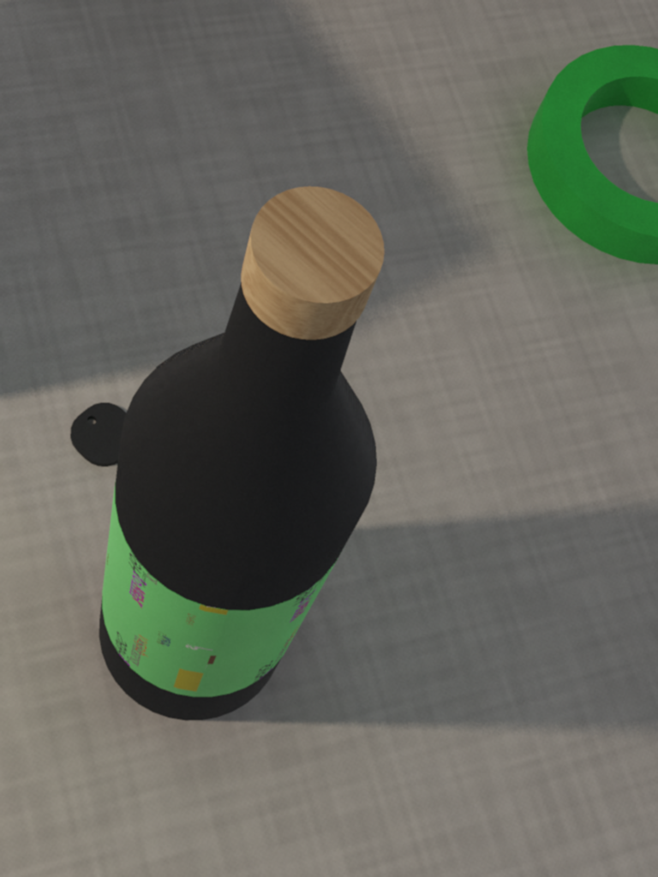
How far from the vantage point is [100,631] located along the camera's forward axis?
563mm

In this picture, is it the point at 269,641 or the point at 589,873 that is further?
the point at 589,873

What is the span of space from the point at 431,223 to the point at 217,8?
158mm

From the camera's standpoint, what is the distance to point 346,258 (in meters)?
0.312

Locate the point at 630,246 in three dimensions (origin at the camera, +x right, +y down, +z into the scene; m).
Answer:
(0.146, -0.093, 0.687)

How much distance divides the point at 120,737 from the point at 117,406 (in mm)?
143

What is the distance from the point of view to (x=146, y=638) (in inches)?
19.19

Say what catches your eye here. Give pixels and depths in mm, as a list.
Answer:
- bottle [243,469]: 374 mm

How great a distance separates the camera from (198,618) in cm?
44.4

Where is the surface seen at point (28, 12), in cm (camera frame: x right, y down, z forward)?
(-14.7, -20.9, 69.4)

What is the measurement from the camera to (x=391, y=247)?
2.219 ft

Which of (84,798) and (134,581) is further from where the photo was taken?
(84,798)

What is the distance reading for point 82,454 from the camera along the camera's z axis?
1.977 feet

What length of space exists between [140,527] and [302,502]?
5.5 centimetres

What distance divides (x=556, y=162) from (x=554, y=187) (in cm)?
1.2

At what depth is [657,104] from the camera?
734 millimetres

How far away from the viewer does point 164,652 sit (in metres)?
0.489

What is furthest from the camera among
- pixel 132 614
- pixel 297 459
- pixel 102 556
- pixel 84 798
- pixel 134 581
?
pixel 102 556
